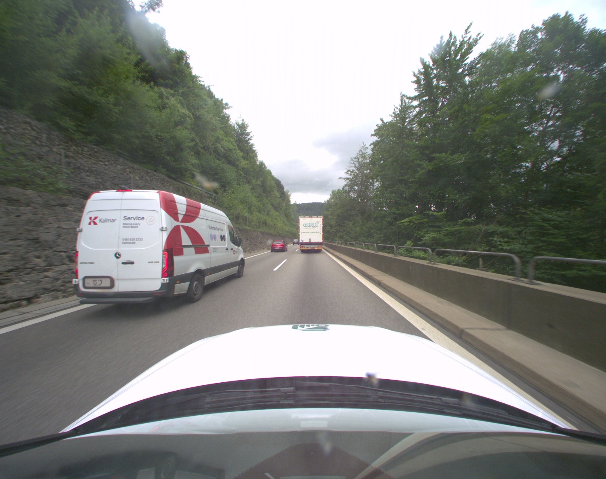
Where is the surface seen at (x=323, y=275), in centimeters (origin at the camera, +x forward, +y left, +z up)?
(950, -70, -154)

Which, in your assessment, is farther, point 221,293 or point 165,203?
point 221,293

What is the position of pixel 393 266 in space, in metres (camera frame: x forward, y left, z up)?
(8.14, -3.09, -1.00)

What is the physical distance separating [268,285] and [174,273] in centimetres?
316

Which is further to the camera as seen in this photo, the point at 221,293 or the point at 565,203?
the point at 565,203

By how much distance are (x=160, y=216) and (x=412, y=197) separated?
22652 millimetres

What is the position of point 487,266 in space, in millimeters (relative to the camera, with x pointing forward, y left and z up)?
(13780, -10958, -1702)

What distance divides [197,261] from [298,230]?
17548mm

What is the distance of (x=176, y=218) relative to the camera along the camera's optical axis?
4943 millimetres

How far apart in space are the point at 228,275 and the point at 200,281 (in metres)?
2.11

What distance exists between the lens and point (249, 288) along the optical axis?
23.3 ft

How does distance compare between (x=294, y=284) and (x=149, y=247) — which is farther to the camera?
(x=294, y=284)

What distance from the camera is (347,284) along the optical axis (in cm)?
737

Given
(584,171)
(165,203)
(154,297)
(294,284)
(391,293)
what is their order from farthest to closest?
1. (584,171)
2. (294,284)
3. (391,293)
4. (165,203)
5. (154,297)

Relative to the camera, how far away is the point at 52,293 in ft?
10.9

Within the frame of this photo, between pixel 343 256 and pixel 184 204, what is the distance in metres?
13.0

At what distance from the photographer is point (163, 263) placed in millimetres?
4333

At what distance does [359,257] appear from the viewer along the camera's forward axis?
1353 centimetres

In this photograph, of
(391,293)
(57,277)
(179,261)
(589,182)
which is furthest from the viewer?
(589,182)

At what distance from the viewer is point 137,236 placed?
376 cm

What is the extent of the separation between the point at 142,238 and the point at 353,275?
7.40 metres

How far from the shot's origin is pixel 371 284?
291 inches

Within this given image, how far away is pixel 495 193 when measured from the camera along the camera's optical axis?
13432 millimetres
